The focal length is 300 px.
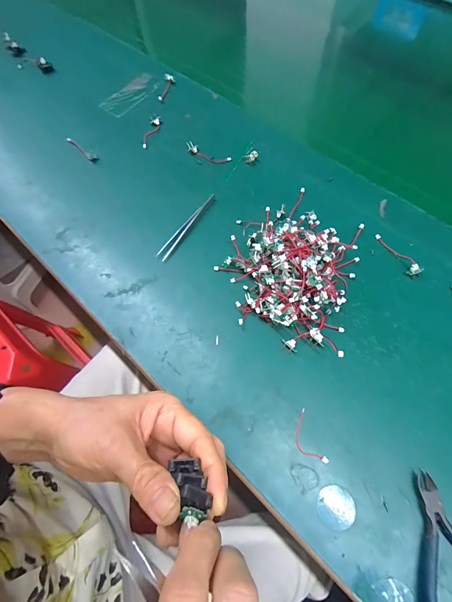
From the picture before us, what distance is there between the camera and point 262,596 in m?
0.426

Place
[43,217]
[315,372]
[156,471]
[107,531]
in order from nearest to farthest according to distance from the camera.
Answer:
[156,471], [315,372], [107,531], [43,217]

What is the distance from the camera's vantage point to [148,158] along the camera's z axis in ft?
1.372

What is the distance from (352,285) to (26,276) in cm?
119.1

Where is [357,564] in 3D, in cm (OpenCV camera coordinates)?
(9.5, 19.1, 21.6)

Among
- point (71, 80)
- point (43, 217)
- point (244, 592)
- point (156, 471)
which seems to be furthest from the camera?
point (71, 80)

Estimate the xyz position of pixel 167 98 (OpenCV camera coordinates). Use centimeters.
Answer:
(-9.2, -31.8, 47.5)

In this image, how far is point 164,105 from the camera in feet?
1.531

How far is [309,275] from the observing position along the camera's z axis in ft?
0.944

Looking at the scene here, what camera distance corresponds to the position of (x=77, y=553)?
0.285 m

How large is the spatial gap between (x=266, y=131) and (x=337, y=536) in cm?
46.8

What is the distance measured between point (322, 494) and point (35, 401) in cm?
23.4

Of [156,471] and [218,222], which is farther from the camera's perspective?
[218,222]

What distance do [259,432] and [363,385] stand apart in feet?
0.335

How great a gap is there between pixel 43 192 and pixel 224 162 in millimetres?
244

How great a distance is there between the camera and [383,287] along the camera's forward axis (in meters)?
0.313

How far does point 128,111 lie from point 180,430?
0.473 m

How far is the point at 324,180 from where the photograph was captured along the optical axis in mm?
382

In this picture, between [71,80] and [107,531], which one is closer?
[107,531]

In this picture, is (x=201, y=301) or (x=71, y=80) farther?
(x=71, y=80)

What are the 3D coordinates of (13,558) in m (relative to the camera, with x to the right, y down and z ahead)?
(-0.172, 0.210, 0.249)

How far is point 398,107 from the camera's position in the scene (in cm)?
44.7

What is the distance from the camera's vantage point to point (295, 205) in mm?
361
